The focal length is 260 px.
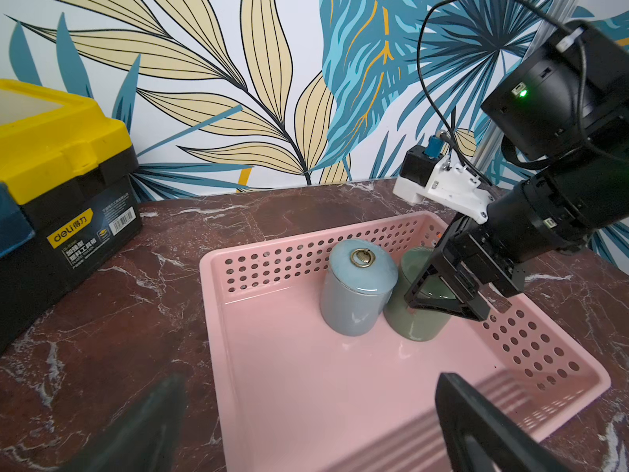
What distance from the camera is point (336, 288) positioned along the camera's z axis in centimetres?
29.5

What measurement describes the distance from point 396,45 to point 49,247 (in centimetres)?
61.6

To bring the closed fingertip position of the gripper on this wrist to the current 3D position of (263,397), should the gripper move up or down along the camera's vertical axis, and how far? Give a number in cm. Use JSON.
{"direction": "down", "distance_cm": 10.4}

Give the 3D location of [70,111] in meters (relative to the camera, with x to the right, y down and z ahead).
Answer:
(-0.258, -0.123, 0.273)

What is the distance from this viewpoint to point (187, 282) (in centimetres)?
35.9

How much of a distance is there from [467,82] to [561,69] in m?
0.547

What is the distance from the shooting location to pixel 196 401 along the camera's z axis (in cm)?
26.1

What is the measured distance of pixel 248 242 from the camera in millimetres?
429

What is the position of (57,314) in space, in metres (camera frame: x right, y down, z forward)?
(-0.299, 0.086, 0.302)

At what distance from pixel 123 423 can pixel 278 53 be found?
19.73 inches

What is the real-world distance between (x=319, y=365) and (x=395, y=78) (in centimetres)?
53.9

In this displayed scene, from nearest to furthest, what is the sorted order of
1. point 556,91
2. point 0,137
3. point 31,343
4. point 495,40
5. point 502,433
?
point 502,433
point 556,91
point 0,137
point 31,343
point 495,40

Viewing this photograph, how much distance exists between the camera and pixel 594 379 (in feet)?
0.833

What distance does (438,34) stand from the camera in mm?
535

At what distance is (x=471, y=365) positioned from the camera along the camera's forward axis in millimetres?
330

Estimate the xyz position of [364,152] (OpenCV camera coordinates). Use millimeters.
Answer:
(117, -185, 629)

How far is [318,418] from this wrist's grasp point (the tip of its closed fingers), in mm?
206

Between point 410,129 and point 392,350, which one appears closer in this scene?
point 392,350

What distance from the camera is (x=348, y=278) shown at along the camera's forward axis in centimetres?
28.2

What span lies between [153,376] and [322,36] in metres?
0.524

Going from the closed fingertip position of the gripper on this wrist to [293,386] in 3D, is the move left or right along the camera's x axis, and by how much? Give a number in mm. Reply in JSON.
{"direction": "left", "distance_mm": 21}

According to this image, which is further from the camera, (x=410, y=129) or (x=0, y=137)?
(x=410, y=129)

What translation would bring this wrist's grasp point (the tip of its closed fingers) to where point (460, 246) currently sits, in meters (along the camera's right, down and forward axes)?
(0.130, -0.041, 0.141)

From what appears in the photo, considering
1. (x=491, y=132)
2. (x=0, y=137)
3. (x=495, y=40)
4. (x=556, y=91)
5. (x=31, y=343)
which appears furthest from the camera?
(x=491, y=132)

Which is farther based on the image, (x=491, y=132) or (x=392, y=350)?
(x=491, y=132)

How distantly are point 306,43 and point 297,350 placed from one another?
45.5 centimetres

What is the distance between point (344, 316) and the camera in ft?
1.013
